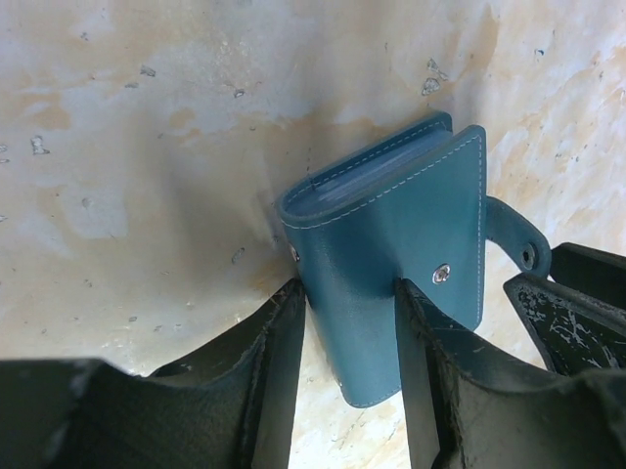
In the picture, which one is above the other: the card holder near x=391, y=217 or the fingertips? the card holder near x=391, y=217
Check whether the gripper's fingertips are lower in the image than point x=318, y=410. no
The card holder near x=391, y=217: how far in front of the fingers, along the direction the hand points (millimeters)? about 9 mm
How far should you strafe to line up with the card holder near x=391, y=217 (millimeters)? right by 14 mm
